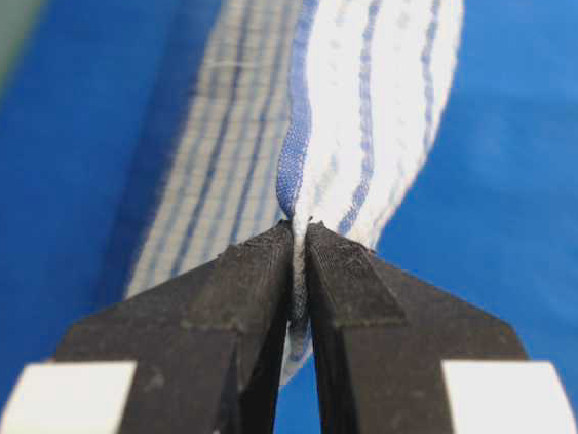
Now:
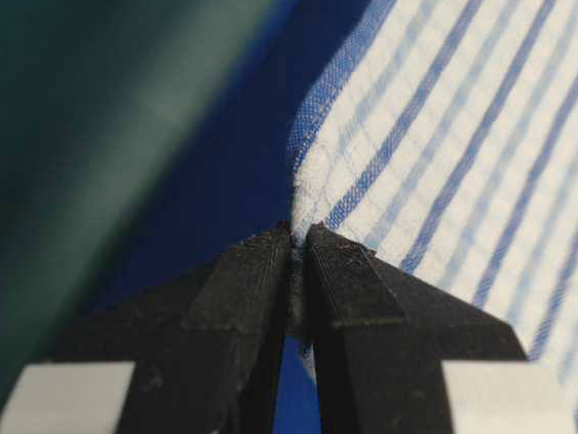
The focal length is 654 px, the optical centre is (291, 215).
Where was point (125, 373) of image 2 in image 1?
on the gripper
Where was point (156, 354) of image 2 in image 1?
on the gripper
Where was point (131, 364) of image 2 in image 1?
on the gripper
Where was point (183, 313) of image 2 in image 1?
on the gripper
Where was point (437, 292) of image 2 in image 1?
on the gripper
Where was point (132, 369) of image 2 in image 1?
on the gripper
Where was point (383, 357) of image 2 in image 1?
on the gripper
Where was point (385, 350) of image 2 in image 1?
on the gripper
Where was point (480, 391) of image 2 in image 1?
on the gripper
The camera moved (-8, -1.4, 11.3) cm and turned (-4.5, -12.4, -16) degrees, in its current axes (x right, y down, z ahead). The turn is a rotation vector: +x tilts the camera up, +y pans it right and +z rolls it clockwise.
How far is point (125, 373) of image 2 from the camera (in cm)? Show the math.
Same point in image 1: it moves with the camera, so can't triangulate
Depth ≈ 8.5 cm
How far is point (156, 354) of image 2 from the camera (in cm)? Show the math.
Same point in image 1: it moves with the camera, so can't triangulate
Depth ≈ 8.9 cm
